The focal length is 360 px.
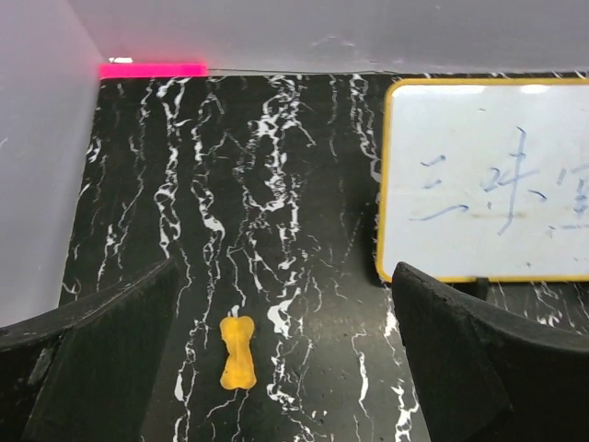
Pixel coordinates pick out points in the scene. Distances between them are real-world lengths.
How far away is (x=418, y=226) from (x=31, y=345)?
0.367m

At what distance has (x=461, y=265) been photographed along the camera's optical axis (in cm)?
39.2

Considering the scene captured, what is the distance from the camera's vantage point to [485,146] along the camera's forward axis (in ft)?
1.190

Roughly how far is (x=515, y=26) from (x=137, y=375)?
590mm

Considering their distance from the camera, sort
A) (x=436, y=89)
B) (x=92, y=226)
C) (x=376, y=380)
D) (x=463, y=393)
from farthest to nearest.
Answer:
(x=92, y=226), (x=376, y=380), (x=436, y=89), (x=463, y=393)

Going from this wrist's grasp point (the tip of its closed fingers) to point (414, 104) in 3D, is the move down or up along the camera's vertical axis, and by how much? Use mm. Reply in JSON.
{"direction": "up", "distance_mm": 135}

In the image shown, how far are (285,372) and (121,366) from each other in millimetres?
317

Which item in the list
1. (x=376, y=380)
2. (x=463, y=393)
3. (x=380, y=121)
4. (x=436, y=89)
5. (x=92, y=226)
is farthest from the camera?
(x=380, y=121)

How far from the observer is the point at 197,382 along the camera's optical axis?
0.386m

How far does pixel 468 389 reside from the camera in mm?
85

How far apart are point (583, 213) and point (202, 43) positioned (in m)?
0.515

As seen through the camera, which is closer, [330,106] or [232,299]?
[232,299]

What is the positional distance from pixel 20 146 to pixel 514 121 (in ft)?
1.671

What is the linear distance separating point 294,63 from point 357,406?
0.459 m

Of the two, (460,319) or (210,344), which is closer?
(460,319)

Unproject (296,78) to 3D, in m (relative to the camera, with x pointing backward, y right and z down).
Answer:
(-0.526, 0.013, -0.211)

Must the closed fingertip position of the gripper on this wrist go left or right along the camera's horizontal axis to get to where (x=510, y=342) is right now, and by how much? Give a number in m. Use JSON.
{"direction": "right", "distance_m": 0.046}

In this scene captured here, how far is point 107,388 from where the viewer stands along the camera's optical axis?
92mm

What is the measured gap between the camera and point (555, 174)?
1.212ft

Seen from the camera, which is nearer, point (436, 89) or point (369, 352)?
point (436, 89)

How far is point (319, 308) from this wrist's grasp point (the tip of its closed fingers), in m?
0.278

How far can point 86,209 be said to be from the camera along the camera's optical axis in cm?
45.4

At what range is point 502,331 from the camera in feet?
0.254

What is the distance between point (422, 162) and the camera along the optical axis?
36.6cm

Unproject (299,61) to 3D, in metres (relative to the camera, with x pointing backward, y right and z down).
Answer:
(-0.527, 0.017, -0.237)

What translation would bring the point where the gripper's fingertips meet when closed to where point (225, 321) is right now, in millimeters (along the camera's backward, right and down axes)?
(-242, -66, 88)

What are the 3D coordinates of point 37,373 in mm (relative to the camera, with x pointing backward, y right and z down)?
(-66, -47, 28)
